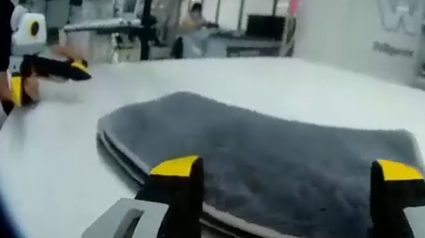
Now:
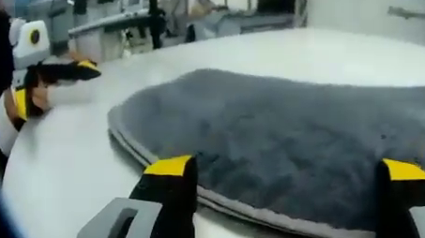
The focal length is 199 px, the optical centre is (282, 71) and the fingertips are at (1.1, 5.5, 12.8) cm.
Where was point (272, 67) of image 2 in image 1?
[250, 97]
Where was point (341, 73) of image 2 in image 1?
[313, 109]
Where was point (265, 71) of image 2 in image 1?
[243, 101]
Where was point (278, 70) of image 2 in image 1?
[255, 101]
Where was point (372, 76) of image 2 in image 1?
[343, 114]
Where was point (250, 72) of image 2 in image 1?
[229, 101]
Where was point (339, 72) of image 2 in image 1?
[311, 108]
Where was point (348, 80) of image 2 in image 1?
[318, 117]
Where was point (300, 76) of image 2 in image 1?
[273, 110]
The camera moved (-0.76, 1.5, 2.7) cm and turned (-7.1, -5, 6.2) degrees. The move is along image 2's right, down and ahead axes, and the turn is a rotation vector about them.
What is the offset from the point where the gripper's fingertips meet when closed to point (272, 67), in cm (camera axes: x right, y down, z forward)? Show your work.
Same point in image 1: (250, 97)
Lens distortion: small
With the camera's turn undone = (250, 97) rotated by (7.1, 5, -6.2) degrees = (269, 74)
Parallax in y = 74 - 67 = 7 px, too small to triangulate
Estimated depth ~ 37.8 cm
Right of the camera ~ -1.9 cm
Down from the camera ~ -0.6 cm
From the fingertips = (right, down, depth) - fingertips = (-1.9, -0.6, 37.8) - (1.1, 5.5, 12.8) = (-3.0, -6.1, 25.0) cm
If I closed now, would that point be between the fingertips? no
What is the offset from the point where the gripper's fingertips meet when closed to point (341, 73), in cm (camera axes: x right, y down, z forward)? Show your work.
Same point in image 1: (313, 109)
Lens distortion: small
With the camera's turn undone = (313, 109) rotated by (7.1, 5, -6.2) degrees = (333, 80)
Parallax in x = 333 - 341 = -8 px, too small to triangulate
Estimated depth ~ 35.6 cm
Right of the camera ~ 11.0 cm
Down from the camera ~ 0.4 cm
From the fingertips = (right, down, depth) - fingertips = (11.0, 0.4, 35.6) - (1.1, 5.5, 12.8) = (9.9, -5.1, 22.8) cm
If I closed now, would that point be between the fingertips? no
